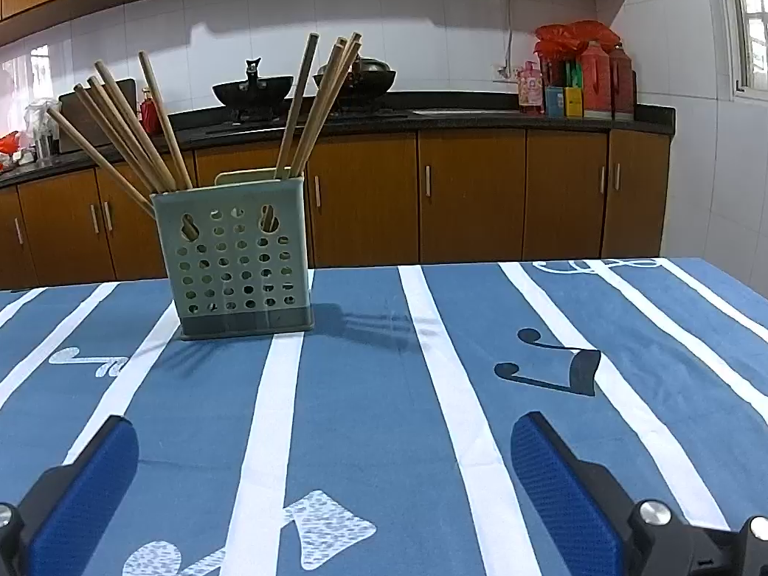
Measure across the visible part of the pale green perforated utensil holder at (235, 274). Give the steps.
True size: about 12.8 cm
Opposite edges: (164, 259), (306, 248)
Apparent size = sqrt((306 - 164)^2 + (259 - 248)^2) = 142 px
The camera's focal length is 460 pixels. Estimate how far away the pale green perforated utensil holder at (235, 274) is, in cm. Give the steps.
Distance = focal length * true size / apparent size = 460 * 12.8 / 142 = 41.5 cm
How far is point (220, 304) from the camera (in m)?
0.41
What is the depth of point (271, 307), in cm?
41.7
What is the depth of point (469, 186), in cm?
153.0
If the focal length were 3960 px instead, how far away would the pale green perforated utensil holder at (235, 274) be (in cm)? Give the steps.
Distance = focal length * true size / apparent size = 3960 * 12.8 / 142 = 357.0 cm
